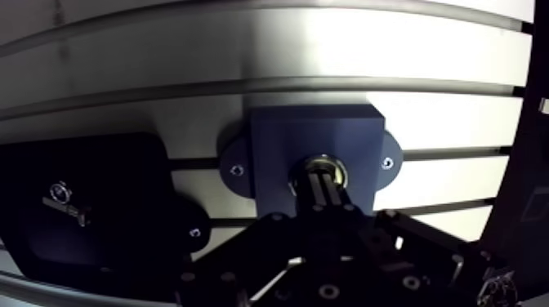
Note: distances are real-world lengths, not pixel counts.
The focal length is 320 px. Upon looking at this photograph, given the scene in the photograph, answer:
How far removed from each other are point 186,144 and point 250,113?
0.05 m

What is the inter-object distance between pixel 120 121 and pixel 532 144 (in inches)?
12.78

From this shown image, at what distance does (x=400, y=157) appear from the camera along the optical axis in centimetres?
19.0

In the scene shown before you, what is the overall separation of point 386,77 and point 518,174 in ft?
0.55

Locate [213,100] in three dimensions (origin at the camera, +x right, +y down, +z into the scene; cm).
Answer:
(-2.9, -3.4, 18.5)

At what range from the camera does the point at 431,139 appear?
19.5 centimetres

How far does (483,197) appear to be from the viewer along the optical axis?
22.0 centimetres

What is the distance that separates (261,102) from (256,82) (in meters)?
0.01

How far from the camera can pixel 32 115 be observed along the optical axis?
187mm

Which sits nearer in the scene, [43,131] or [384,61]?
[384,61]

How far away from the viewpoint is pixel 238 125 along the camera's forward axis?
7.56 inches

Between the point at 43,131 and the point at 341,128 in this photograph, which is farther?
the point at 43,131

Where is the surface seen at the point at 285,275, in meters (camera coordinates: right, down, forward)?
(0.008, 0.040, 0.100)

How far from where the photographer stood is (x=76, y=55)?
0.553ft

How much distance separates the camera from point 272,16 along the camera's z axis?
0.16 m

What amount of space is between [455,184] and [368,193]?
0.299 ft

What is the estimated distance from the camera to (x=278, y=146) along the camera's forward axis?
170mm

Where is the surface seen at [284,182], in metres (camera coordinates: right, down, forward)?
(0.013, 0.015, 0.180)

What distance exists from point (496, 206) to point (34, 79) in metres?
0.40

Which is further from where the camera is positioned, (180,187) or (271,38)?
(180,187)

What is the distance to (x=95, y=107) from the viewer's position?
7.31 inches
